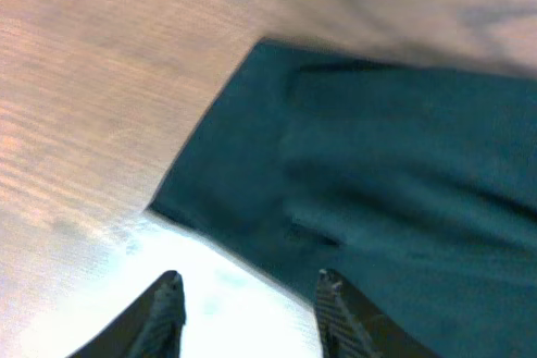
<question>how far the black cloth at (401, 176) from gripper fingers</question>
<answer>211 mm.</answer>
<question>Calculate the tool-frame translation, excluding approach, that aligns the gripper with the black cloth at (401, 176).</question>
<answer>Right by 116 mm / down by 56 mm.</answer>
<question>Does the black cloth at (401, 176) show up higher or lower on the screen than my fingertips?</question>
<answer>Higher.</answer>
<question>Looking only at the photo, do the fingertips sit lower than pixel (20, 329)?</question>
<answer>No.</answer>
